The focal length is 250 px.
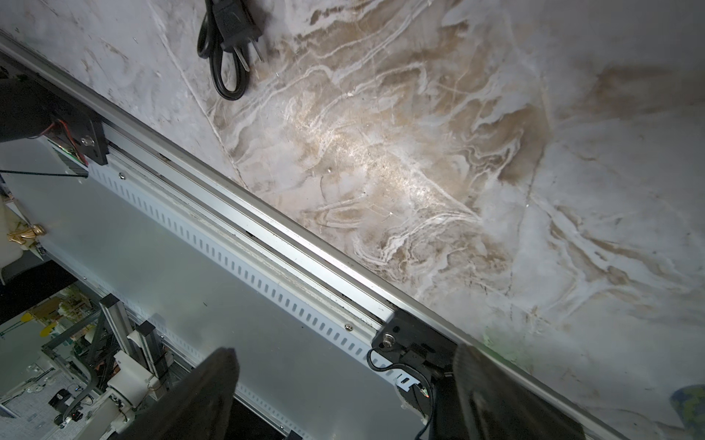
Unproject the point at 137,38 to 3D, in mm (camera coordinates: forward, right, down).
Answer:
(224, -191, -153)

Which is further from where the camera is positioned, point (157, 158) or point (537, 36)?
point (157, 158)

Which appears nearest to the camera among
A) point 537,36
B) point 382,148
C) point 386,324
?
point 537,36

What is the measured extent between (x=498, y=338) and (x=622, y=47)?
204 mm

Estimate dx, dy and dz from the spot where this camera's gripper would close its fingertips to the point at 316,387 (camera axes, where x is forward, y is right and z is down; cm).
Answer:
(30.6, -5.1, 20.5)

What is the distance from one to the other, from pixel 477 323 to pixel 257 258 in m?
0.245

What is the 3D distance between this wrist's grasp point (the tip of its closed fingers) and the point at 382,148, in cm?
13.5

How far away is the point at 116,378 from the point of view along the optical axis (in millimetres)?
723

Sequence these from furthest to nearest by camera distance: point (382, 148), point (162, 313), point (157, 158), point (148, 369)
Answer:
1. point (148, 369)
2. point (162, 313)
3. point (157, 158)
4. point (382, 148)

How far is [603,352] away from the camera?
7.41 inches

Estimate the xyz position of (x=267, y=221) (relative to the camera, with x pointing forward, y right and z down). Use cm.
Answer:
(26.7, -8.6, 0.3)

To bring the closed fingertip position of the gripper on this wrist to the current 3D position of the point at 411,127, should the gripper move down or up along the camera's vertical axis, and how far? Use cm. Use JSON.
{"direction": "up", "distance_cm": 10.9}

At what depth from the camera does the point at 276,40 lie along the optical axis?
177 millimetres

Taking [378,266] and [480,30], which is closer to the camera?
[480,30]

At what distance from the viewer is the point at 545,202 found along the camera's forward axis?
15.8 cm

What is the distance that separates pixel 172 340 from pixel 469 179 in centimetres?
70.9

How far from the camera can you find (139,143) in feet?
0.971

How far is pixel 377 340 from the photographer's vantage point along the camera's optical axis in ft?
0.885

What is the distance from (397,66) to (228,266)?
1.005 feet

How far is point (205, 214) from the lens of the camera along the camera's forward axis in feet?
1.008

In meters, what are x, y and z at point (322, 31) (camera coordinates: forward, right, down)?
(0.163, -0.016, -0.116)

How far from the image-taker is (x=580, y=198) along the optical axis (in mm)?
150

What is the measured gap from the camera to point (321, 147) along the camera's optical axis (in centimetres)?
20.2

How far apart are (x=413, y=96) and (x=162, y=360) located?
874mm

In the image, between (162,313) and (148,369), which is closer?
(162,313)

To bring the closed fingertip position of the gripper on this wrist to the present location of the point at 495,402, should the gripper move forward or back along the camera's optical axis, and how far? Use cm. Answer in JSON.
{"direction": "back", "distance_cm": 2.2}

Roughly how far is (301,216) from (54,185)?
1.709 feet
